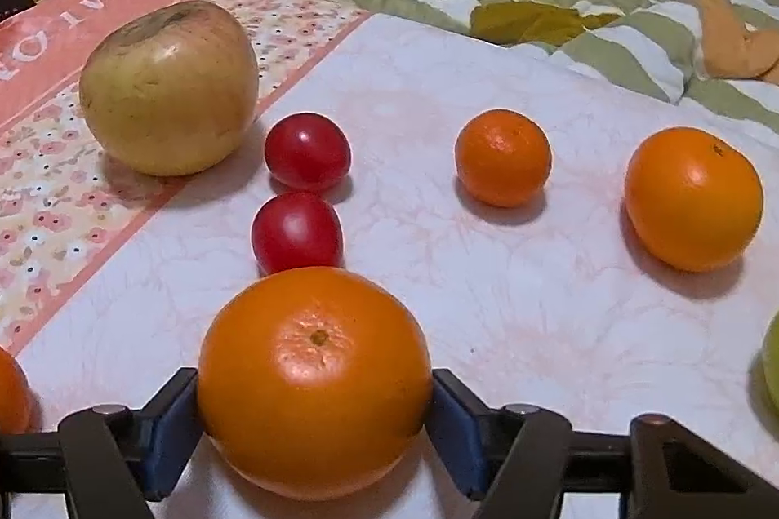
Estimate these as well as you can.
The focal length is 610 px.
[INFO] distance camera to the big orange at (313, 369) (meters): 0.12
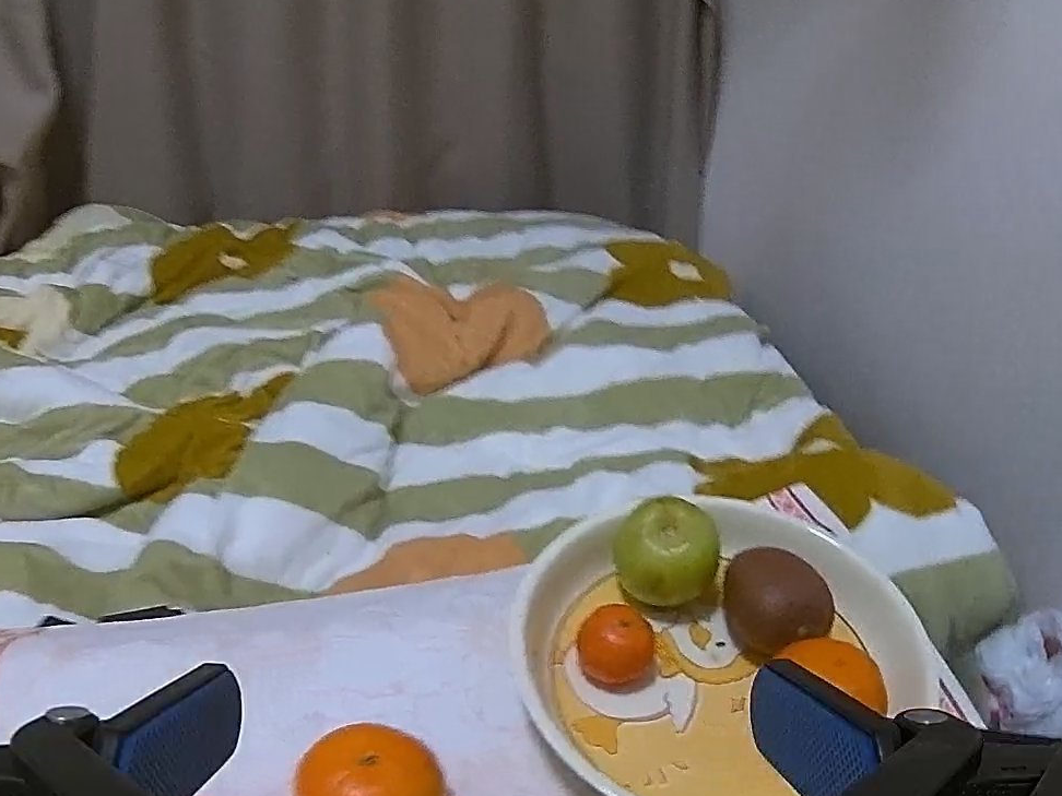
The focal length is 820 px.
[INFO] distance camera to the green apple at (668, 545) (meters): 0.38
